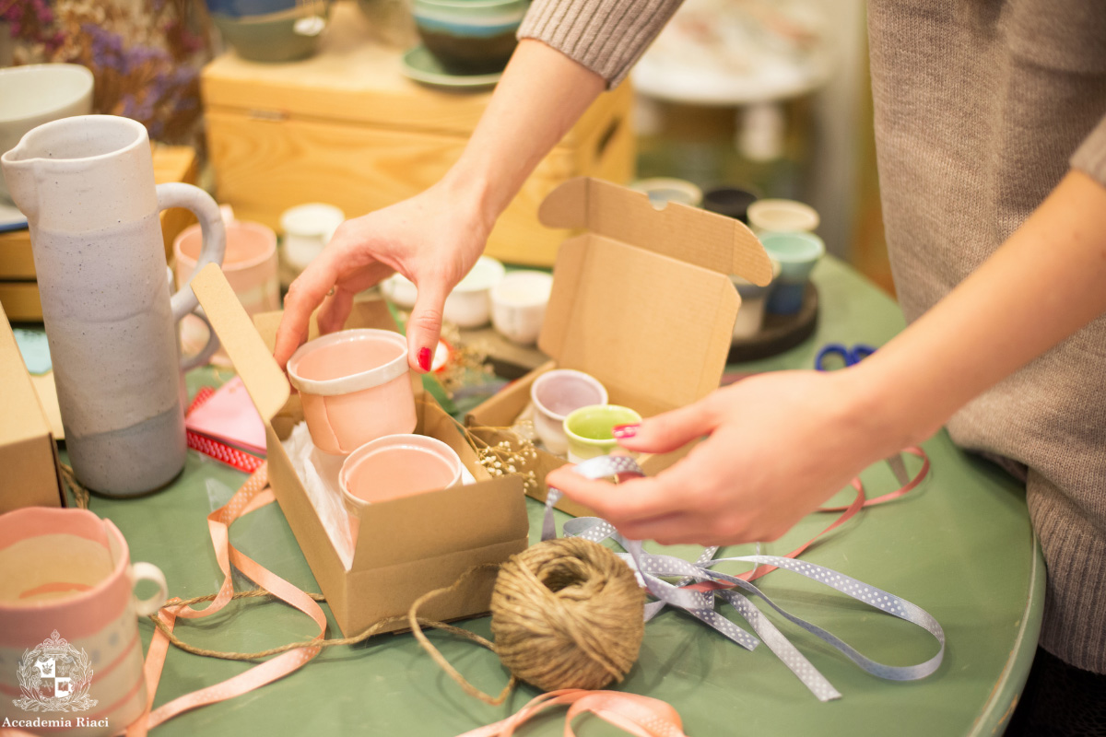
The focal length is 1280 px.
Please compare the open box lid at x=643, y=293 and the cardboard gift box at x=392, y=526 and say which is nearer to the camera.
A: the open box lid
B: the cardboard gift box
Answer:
B
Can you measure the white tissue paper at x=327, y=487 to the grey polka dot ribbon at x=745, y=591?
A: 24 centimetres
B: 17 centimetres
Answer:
A
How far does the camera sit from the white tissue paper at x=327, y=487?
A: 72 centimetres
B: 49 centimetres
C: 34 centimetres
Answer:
A
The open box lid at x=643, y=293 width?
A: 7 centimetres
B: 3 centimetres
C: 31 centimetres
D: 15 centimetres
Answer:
D
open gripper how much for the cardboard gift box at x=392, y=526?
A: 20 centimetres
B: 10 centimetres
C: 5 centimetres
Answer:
B
